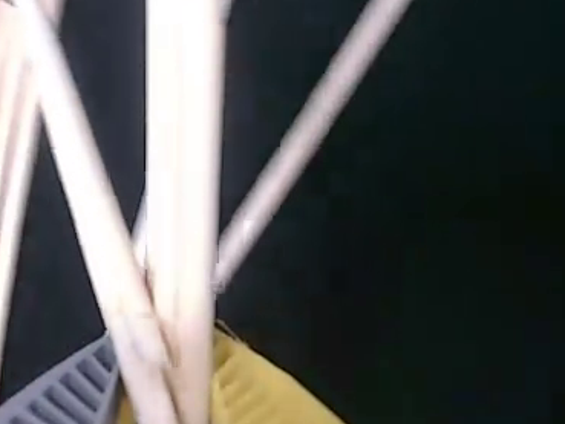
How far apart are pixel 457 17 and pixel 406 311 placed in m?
0.09

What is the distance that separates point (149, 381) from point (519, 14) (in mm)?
155

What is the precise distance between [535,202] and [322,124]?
0.217 feet

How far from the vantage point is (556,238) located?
21.8cm

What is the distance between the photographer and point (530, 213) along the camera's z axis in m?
0.22

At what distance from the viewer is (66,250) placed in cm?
20.2

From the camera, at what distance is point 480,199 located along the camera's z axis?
21.4cm

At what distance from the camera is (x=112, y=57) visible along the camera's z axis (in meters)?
0.20

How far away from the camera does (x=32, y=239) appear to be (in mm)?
201

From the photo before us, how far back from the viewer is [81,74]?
19.6 centimetres

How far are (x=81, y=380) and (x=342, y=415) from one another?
125mm

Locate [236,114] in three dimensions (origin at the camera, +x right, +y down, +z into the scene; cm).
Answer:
(-1.3, -2.9, 20.4)

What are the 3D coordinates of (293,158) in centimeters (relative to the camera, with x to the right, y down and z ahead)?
(0.3, -1.6, 20.7)

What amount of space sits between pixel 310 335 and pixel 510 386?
6.3 cm

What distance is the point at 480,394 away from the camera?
8.74 inches

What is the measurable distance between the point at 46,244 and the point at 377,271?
100 millimetres

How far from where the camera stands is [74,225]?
7.92 inches

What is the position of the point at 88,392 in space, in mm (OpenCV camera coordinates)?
(-31, 29, 109)
